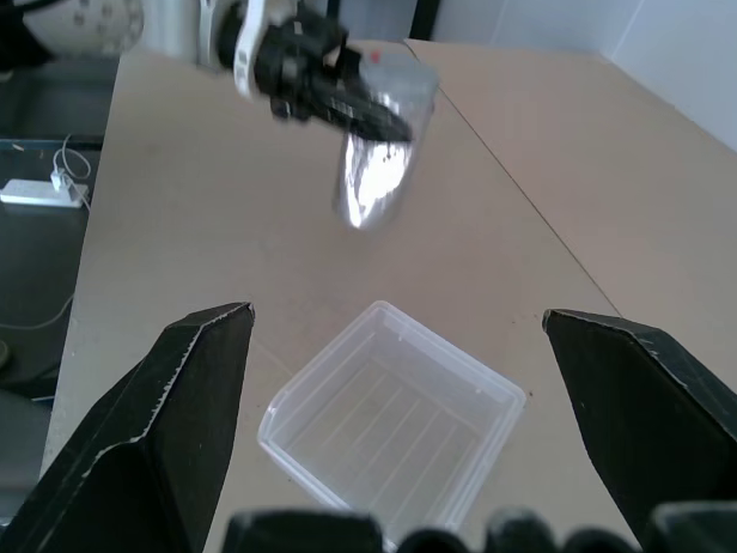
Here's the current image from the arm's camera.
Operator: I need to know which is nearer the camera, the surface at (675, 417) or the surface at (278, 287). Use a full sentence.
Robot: For the surface at (675, 417) versus the surface at (278, 287), closer to the camera is the surface at (675, 417).
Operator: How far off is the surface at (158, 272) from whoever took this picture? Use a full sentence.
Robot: The z-distance from the camera to the surface at (158, 272) is 348 mm.
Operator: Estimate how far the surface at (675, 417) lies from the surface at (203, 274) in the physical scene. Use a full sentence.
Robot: Going straight from the surface at (203, 274) to the surface at (675, 417) covers 332 mm.
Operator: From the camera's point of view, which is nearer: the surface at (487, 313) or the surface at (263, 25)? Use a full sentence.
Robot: Of the surface at (487, 313) and the surface at (263, 25), the lower depth value goes to the surface at (263, 25).
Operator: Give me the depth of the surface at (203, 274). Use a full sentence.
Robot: Measured from the camera, the surface at (203, 274) is 353 mm away.
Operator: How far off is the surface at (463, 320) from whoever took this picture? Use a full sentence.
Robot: The distance from the camera to the surface at (463, 320) is 362 mm.
